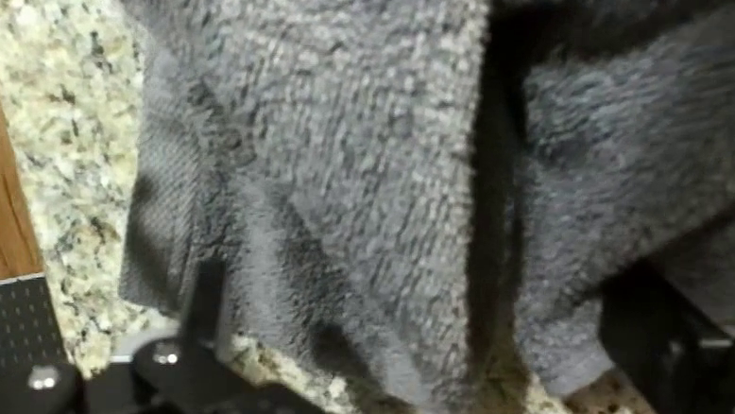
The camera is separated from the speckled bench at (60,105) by 23.7 cm.
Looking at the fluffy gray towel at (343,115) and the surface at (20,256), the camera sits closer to the fluffy gray towel at (343,115).
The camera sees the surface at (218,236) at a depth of 19.3 cm.
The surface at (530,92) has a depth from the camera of 14.8 cm.
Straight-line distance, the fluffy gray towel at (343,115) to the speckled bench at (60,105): 15.0 cm.
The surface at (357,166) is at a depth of 13.2 cm.
